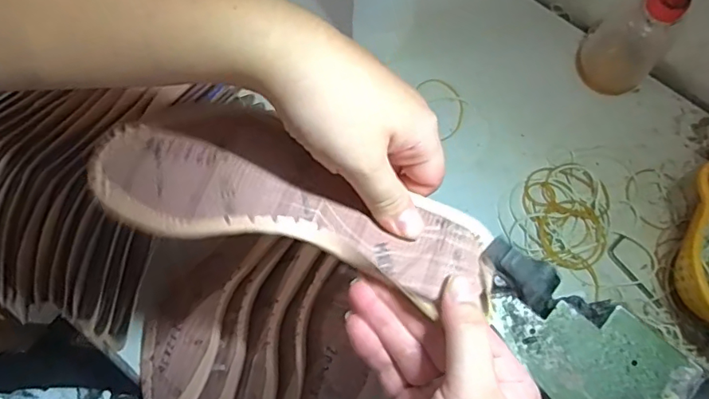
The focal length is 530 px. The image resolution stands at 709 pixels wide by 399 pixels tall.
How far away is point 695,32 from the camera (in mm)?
461

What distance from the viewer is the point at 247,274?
1.416 feet

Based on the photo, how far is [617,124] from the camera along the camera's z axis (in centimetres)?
51.0

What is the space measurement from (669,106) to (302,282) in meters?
0.391

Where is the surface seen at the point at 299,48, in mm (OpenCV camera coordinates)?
(-24, -66, 231)

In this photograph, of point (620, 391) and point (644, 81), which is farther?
point (644, 81)

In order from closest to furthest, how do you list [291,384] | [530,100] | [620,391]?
[620,391] → [291,384] → [530,100]

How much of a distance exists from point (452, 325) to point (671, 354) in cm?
12.2

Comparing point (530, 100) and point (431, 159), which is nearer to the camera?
point (431, 159)

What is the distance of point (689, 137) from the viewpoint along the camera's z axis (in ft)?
1.651

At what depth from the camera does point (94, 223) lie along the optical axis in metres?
0.434

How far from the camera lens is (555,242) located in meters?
0.472

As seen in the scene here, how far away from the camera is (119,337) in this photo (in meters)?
0.429

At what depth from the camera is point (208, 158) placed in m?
0.279

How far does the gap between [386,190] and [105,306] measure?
0.288 meters

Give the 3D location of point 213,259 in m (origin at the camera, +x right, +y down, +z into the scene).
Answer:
(-0.121, 0.052, 0.455)

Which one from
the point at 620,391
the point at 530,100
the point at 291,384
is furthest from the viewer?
the point at 530,100

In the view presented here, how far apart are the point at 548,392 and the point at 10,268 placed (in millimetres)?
404

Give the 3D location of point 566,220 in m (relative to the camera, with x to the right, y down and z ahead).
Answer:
(0.192, 0.019, 0.479)

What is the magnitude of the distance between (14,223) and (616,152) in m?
0.531

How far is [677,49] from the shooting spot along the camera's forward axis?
0.486m

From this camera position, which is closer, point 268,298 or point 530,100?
point 268,298

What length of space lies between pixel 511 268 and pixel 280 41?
0.525 ft
